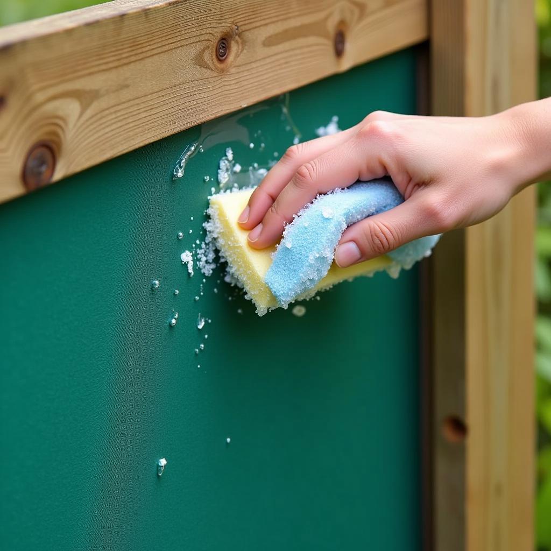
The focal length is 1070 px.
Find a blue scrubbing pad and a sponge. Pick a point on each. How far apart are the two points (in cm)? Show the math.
Blue scrubbing pad: pixel (325, 236), depth ≈ 58.0 cm
Sponge: pixel (299, 236), depth ≈ 58.2 cm
Difference in the image plane ≈ 1.4 cm
Depth difference = 58.2 - 58.0 = 0.2 cm
Distance = sqrt(difference in the image plane^2 + depth difference^2) = sqrt(1.4^2 + 0.2^2) = 1.4 cm
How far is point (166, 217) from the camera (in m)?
0.576
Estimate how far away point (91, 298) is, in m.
0.534
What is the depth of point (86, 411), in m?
0.539
